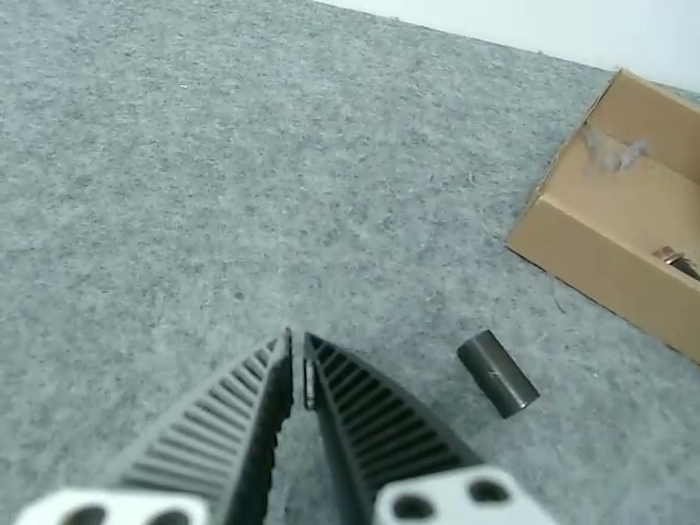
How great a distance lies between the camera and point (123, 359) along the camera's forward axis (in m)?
0.185

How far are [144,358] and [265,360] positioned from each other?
90 millimetres

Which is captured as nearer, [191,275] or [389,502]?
[389,502]

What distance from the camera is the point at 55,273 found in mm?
195

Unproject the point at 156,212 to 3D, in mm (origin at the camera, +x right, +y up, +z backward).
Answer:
(-79, 20, -211)

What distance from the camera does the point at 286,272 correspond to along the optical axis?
215 mm

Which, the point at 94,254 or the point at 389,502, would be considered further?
the point at 94,254

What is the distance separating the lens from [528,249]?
24.7 cm

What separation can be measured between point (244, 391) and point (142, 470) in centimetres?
2.6

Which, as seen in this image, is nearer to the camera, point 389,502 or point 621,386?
point 389,502

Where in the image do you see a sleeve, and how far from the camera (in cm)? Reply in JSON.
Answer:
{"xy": [498, 375], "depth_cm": 19.8}

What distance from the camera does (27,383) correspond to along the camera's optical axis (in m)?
0.175

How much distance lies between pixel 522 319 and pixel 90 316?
185 mm

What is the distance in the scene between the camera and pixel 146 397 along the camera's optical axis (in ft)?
0.589

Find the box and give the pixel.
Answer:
(596, 257)

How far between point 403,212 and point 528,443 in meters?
0.115

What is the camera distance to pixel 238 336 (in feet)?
0.645

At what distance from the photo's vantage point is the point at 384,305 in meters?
0.219

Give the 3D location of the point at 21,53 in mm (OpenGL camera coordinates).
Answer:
(-155, 100, -240)
